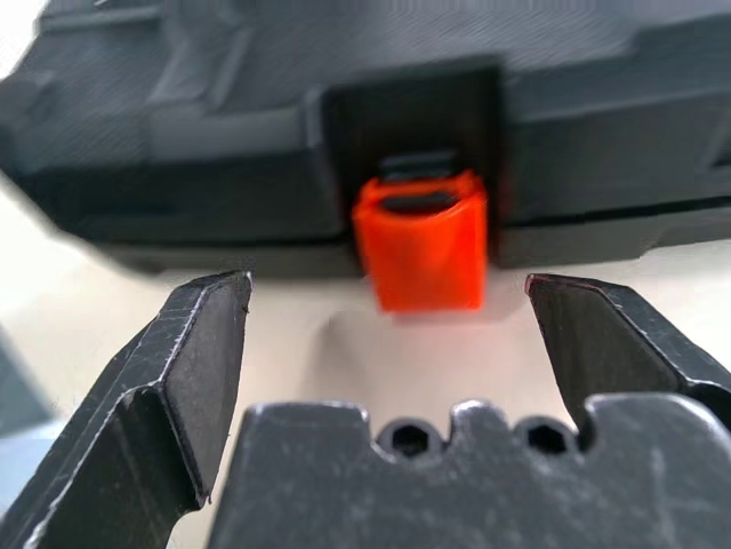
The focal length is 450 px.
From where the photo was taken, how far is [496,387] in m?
0.112

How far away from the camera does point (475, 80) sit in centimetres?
8.9

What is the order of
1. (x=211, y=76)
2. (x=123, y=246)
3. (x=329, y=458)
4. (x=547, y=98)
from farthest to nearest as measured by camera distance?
(x=123, y=246), (x=211, y=76), (x=547, y=98), (x=329, y=458)

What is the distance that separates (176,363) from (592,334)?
0.069 metres

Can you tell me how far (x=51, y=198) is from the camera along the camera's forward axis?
0.122 m

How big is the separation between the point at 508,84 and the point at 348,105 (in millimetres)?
32

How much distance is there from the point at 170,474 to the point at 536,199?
0.293 feet

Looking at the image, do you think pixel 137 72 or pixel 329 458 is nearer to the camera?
pixel 329 458

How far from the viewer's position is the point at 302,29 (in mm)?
107

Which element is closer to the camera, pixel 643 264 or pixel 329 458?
pixel 329 458

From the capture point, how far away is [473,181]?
0.335 feet

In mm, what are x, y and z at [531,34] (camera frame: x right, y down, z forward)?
(33, -46, 88)

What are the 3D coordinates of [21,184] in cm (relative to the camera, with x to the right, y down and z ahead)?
(-8.9, -2.2, 11.9)

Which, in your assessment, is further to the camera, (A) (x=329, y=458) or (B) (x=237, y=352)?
(B) (x=237, y=352)

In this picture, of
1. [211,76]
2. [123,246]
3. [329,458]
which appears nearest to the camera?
[329,458]

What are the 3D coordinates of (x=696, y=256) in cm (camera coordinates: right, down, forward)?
(8.7, -0.3, 11.8)

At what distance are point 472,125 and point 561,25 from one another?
0.024 meters

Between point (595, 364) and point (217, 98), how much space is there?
0.095m

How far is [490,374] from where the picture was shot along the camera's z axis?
0.114 m

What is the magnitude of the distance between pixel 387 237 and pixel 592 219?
0.160 ft

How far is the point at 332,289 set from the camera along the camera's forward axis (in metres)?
0.137

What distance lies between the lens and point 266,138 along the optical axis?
9.8 cm

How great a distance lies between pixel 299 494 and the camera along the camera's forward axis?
4.2cm
